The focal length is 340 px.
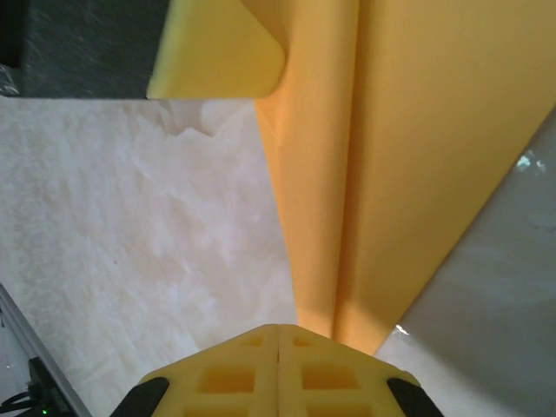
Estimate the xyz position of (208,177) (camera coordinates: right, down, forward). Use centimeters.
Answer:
(-2.9, -1.5, 14.4)

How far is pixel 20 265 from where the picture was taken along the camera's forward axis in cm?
41.3

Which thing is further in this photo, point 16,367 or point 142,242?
point 16,367

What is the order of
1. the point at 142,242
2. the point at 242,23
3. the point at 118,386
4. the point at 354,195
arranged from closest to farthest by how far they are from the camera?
1. the point at 242,23
2. the point at 354,195
3. the point at 142,242
4. the point at 118,386

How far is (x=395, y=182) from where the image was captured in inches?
3.60

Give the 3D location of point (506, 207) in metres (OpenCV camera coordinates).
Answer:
(0.051, -0.001, 0.076)

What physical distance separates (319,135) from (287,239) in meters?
0.04

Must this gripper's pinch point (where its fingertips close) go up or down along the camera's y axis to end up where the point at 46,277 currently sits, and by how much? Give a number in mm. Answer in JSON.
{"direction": "down", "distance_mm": 30}

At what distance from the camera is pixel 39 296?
371 mm

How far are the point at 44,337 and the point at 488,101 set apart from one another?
47.2cm

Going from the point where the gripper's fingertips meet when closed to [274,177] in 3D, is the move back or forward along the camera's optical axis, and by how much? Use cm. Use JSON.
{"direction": "forward", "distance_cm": 2.6}

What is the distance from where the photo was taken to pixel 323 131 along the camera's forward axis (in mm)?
100

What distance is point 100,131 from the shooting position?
20.7 cm

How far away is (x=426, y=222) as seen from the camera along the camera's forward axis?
88mm

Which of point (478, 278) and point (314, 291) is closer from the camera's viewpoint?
point (478, 278)

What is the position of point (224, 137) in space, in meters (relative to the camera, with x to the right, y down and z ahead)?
(-0.021, -0.029, 0.134)

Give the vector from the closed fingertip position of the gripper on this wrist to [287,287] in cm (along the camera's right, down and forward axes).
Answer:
(0.3, -0.8, 3.1)

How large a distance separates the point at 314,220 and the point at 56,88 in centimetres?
7.6

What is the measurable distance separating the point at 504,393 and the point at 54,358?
43.2 cm

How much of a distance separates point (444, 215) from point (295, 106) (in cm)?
5.3

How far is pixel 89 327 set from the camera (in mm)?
278

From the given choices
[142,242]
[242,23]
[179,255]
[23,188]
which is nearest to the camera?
[242,23]

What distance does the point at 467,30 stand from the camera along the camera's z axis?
0.248 ft

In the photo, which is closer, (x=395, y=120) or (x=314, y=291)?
(x=395, y=120)

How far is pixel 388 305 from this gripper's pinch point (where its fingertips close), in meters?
0.03

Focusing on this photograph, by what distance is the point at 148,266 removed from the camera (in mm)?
193

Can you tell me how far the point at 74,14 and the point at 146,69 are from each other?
0.02 metres
